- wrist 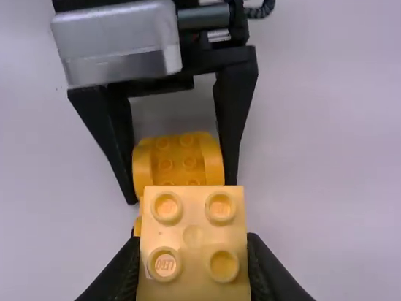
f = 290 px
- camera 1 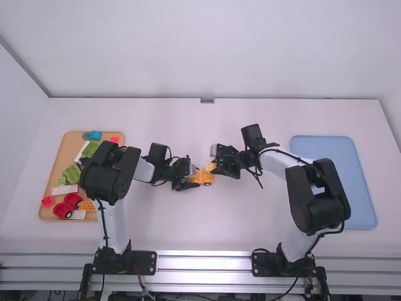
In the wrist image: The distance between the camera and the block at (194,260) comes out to 8.1 centimetres.
